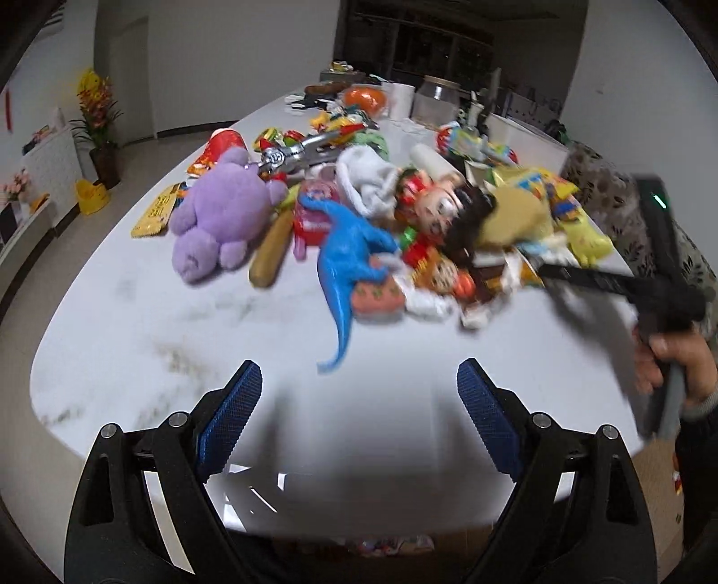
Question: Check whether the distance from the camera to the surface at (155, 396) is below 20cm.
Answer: Yep.

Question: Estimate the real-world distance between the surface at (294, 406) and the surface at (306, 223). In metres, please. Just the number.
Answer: 0.140

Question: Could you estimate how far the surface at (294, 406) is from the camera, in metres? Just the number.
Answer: 0.141

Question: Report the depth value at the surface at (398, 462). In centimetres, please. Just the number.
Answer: 12.6

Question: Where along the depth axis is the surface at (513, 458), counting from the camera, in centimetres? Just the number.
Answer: 6.1

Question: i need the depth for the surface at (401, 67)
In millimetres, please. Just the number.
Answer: 3999

